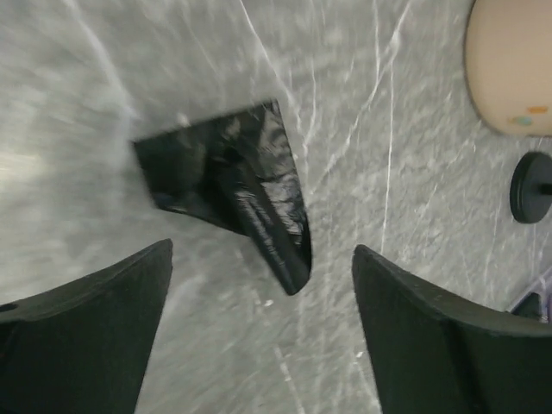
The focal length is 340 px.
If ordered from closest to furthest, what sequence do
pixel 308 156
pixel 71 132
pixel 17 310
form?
pixel 17 310 < pixel 71 132 < pixel 308 156

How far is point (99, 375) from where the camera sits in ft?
0.29

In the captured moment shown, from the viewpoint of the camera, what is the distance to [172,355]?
0.26 metres

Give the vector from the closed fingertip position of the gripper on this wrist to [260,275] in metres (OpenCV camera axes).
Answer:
(-0.007, 0.039, 0.142)

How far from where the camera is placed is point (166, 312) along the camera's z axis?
0.25 m

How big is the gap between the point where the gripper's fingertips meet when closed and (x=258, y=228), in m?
0.10

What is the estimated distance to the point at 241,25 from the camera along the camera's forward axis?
0.25 m

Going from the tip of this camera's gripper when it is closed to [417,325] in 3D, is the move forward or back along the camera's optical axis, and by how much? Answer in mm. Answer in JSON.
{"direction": "back", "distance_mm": 68}

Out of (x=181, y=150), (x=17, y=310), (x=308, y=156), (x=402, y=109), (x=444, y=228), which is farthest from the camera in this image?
(x=444, y=228)

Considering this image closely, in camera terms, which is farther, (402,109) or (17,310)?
(402,109)

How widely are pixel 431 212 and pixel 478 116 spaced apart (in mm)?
141

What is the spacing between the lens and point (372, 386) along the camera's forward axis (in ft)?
1.28

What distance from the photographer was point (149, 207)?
237 millimetres

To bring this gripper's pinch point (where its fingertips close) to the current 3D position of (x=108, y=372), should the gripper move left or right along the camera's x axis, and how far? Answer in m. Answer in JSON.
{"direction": "left", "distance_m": 0.041}

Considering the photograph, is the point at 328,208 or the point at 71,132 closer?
the point at 71,132

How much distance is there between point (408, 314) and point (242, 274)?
207 mm

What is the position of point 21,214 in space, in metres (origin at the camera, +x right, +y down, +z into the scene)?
(-0.152, 0.003, 0.201)

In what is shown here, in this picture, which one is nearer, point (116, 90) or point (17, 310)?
point (17, 310)

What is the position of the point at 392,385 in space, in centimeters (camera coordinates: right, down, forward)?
(3.4, 5.2, 9.8)

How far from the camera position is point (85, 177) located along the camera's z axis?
0.21m

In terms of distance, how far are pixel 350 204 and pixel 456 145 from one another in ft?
0.59

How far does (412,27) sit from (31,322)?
0.40m

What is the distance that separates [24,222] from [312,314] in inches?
9.63

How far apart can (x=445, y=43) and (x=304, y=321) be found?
0.34 meters

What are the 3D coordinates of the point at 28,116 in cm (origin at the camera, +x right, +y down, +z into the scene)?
(-14.5, -5.5, 19.6)

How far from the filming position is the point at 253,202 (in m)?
0.25

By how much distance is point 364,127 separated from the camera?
327 millimetres
